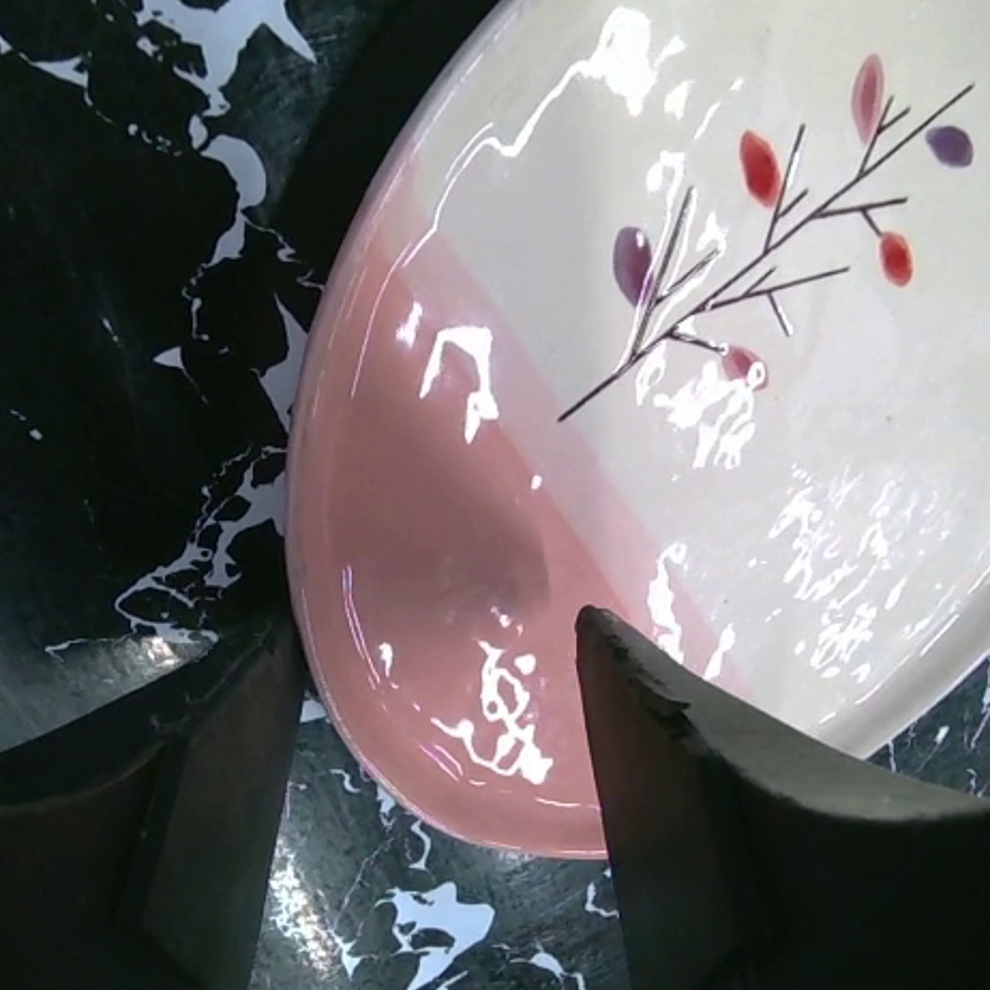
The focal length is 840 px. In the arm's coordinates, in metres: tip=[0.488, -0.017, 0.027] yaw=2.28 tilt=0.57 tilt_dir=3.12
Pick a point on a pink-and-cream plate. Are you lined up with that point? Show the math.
Pink-and-cream plate: pixel (721, 337)
Spot straight below the gripper: (431, 607)
Offset right in the image ≈ 0.056 m
Offset up in the image ≈ 0.045 m
Image right, in the arm's axes = (cos(yaw), sin(yaw)) = (cos(2.28), sin(2.28)) = (-0.651, 0.759)
Image up, in the arm's axes = (-sin(yaw), cos(yaw)) = (-0.759, -0.651)
Move = offset right × image right + offset up × image up = 0.056 × (-0.651, 0.759) + 0.045 × (-0.759, -0.651) = (-0.071, 0.013) m
Target = tip + move = (0.488, -0.017) + (-0.071, 0.013) = (0.417, -0.004) m
Length of the move = √((-0.071)² + 0.013²) = 0.072 m
Lined up (within 0.02 m)? 0.072 ≥ 0.02, so no
